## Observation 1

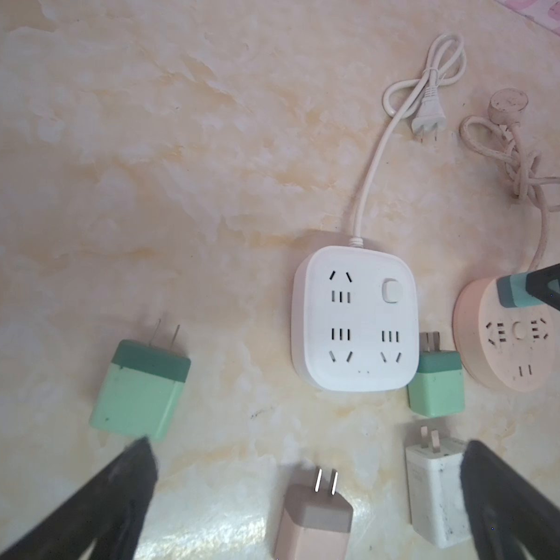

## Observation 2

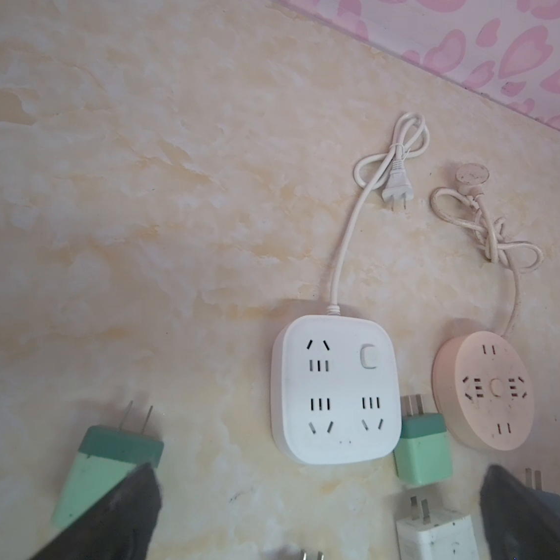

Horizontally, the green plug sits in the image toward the right.
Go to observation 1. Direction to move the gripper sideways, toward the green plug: right.
